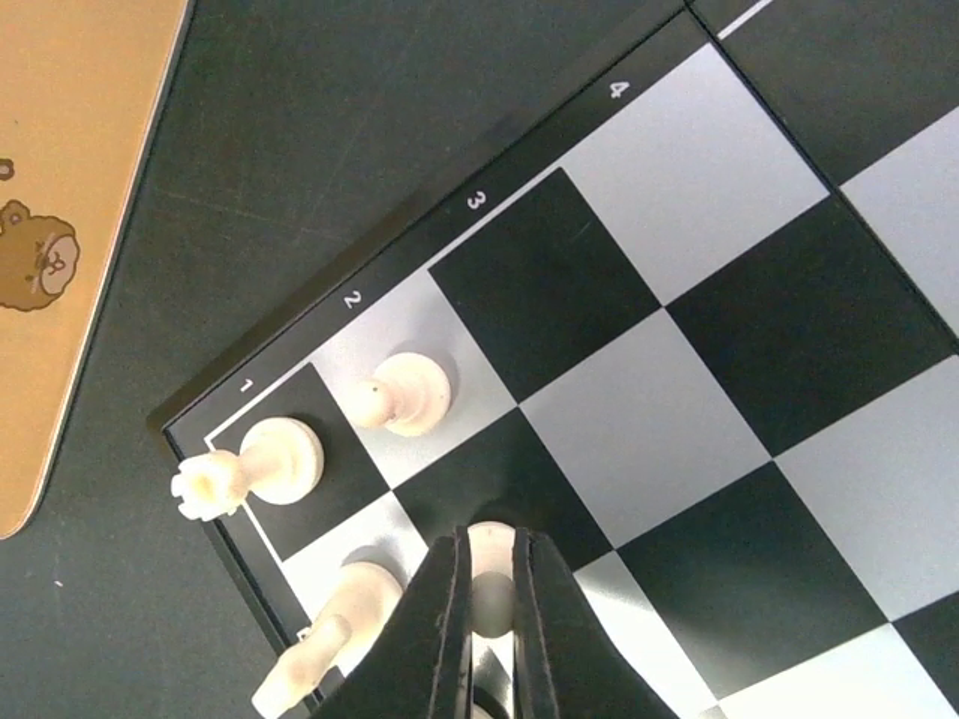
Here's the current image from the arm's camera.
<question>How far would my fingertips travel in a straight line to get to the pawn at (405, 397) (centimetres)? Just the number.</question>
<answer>3.2</answer>
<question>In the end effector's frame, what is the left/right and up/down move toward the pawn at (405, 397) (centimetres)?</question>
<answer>1.5 left, then 2.1 up</answer>
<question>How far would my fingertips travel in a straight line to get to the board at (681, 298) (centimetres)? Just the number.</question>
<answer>5.5</answer>
